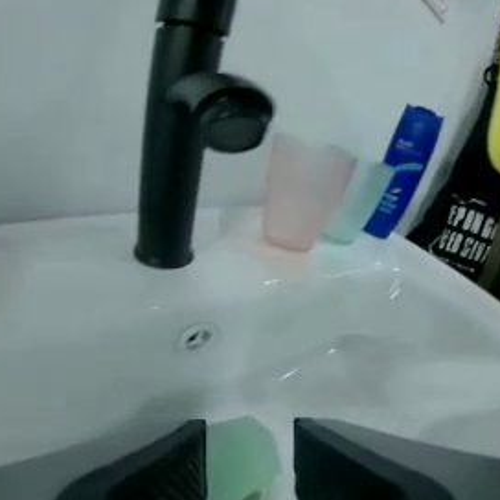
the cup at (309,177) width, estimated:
6.7 centimeters.
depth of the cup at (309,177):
22.5 centimeters.
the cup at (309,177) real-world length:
9.6 centimeters.
